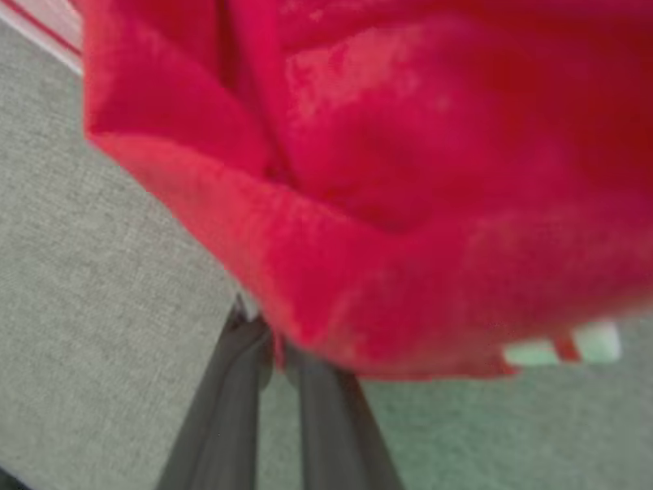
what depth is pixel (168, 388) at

10.4 cm

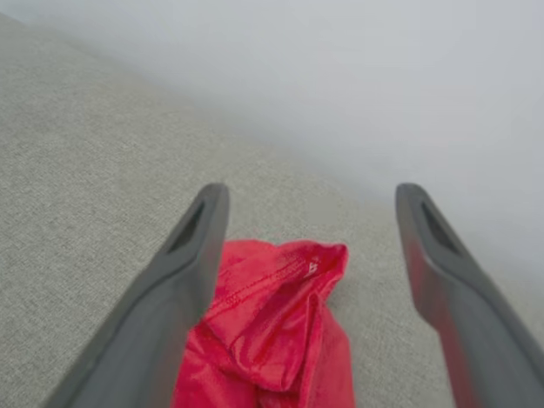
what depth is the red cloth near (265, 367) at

20.5 cm

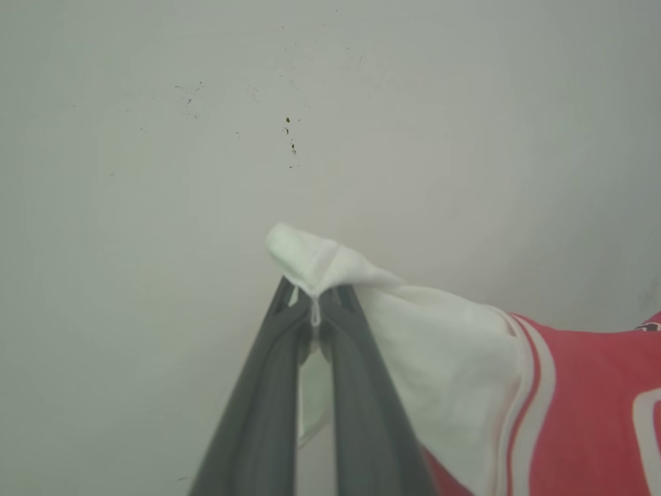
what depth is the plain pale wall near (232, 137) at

34.6 cm

